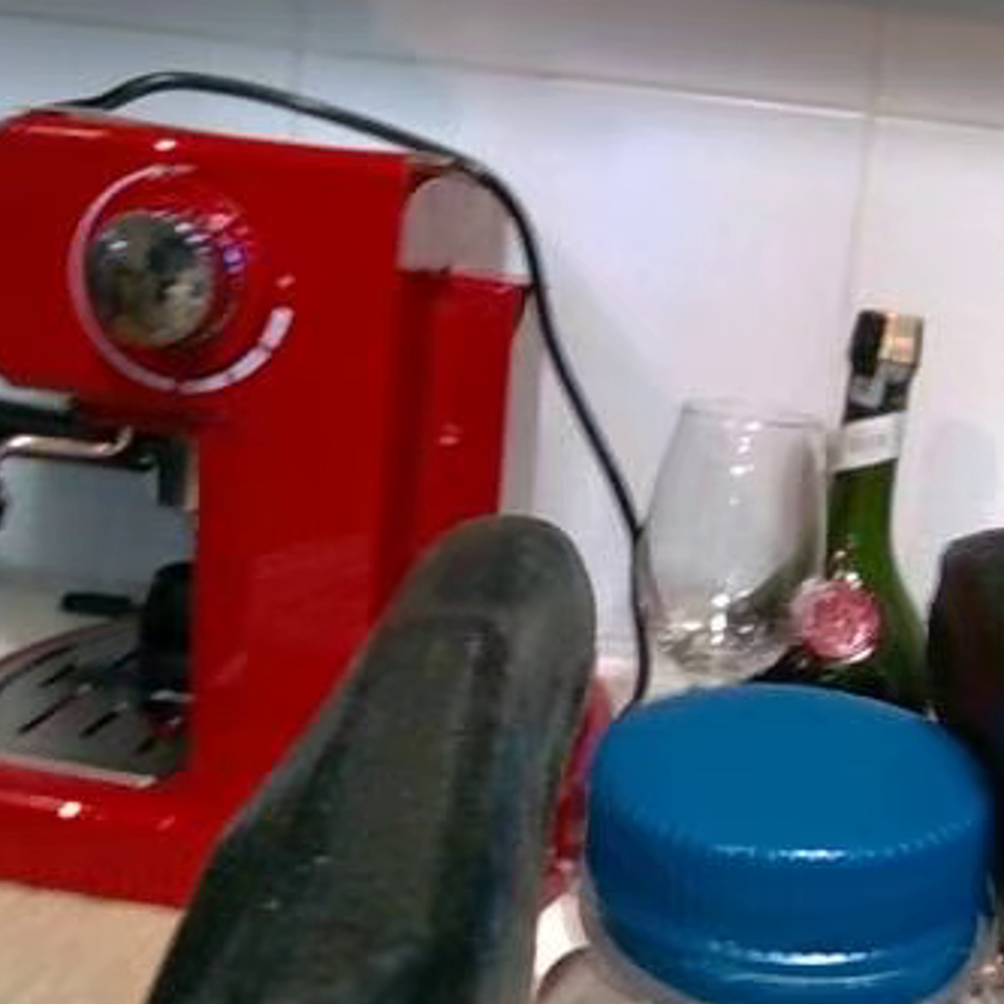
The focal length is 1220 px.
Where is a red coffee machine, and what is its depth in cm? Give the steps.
Position in the image: (272, 324)
Edge pixels: (124, 897), (229, 135)
Apparent span = √((229 - 124)² + (897 - 135)²) = 769 px
True span ≈ 26.8 cm
Distance from the camera = focal length · true span / apparent span = 1220 · 26.8 / 769 = 42.5 cm
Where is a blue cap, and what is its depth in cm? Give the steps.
Position in the image: (788, 851)
Edge pixels: (589, 840), (986, 868)
Apparent span = √((986 - 589)² + (868 - 840)²) = 398 px
True span ≈ 2.6 cm
Distance from the camera = focal length · true span / apparent span = 1220 · 2.6 / 398 = 8.0 cm
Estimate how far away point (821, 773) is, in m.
0.08
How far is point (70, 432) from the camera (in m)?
0.48
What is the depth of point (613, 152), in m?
0.61
